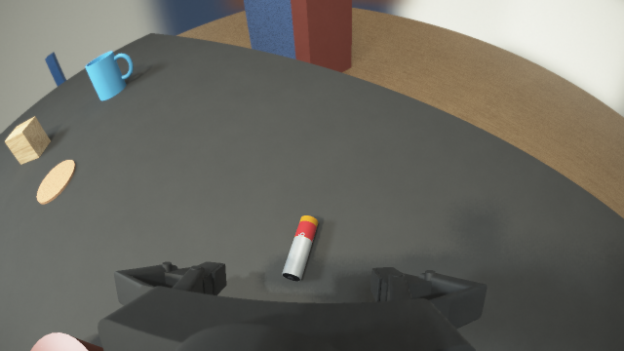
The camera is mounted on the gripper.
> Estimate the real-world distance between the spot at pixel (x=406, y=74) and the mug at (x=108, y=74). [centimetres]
~220.0 centimetres
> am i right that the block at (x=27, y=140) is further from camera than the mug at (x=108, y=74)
no
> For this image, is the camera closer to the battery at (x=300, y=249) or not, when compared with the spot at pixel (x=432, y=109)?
yes
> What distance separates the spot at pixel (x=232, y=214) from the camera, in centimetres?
~22.4 centimetres
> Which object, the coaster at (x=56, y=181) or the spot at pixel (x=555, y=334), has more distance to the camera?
the coaster at (x=56, y=181)
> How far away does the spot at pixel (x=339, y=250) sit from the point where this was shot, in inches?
~7.7 inches
